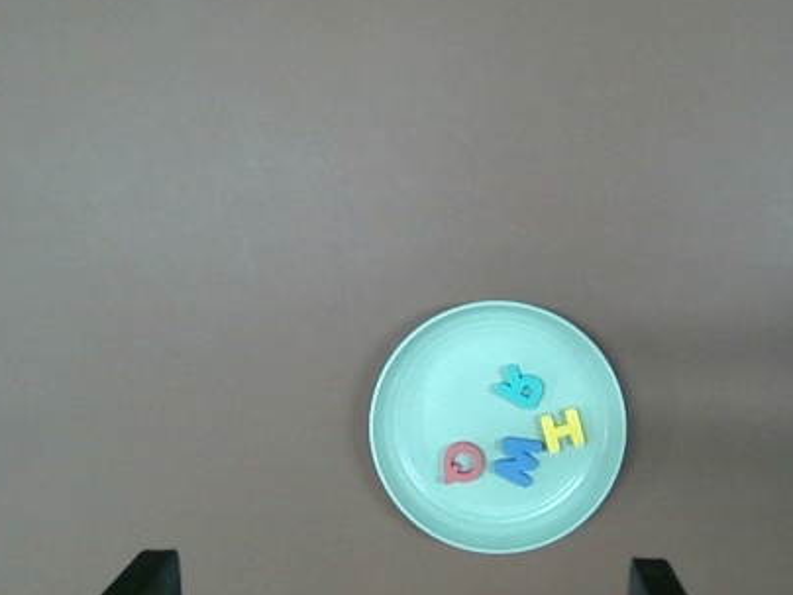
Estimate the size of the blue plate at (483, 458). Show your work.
Actual size ≈ 19.8 cm
Edges: (370, 427), (625, 427)
Size in pixels = 625 − 370 = 255 px
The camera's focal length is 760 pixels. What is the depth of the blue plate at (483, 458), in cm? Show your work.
Distance from the camera = focal length × actual size / size in pixels = 760 × 19.8 / 255 = 59.0 cm
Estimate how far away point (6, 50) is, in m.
0.60
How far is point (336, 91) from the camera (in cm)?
59.9
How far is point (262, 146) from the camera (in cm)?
60.3
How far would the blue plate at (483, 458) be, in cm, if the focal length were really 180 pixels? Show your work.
Distance from the camera = focal length × actual size / size in pixels = 180 × 19.8 / 255 = 14.0 cm
